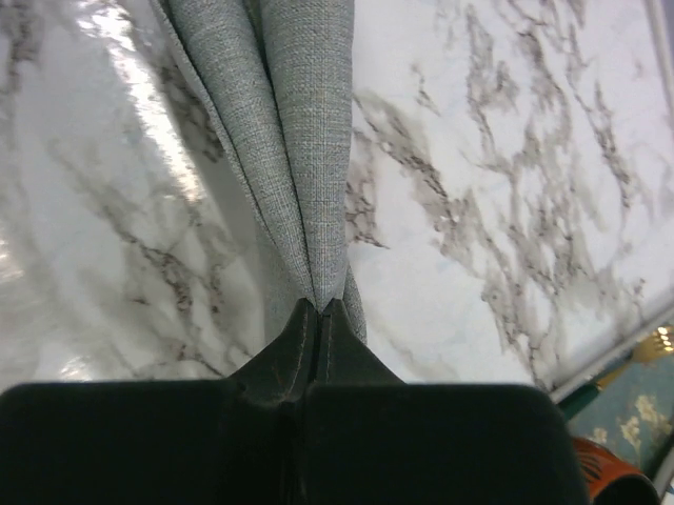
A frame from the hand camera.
Question: which of the point at (x=574, y=209) and the point at (x=277, y=186) does the camera see from farther away
Answer: The point at (x=574, y=209)

Question: i need the depth for the grey cloth at pixel (x=304, y=126)
Measure in inches.
Answer: 5.4 inches

Question: Could you estimate how far the point at (x=330, y=214) is from the camera (inches)?
Answer: 5.5 inches

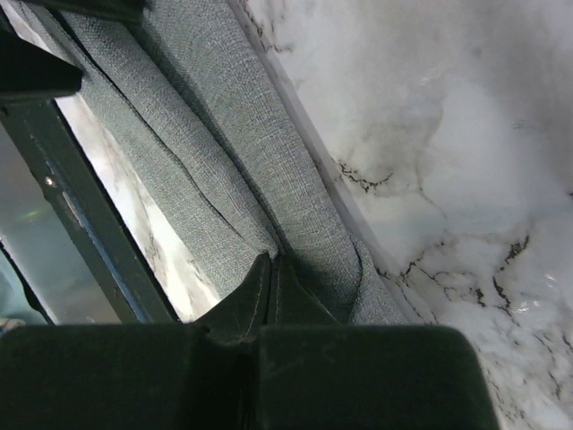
Question: which of the napkin at pixel (x=224, y=161) and the point at (x=303, y=32) does the camera see from farther away
Answer: The napkin at pixel (x=224, y=161)

Question: i need the depth for the point at (x=13, y=44)
Measure in inches.
Answer: 5.0 inches

Question: Could you estimate how far the point at (x=246, y=188) is from the camera (inches)?
Answer: 5.5 inches

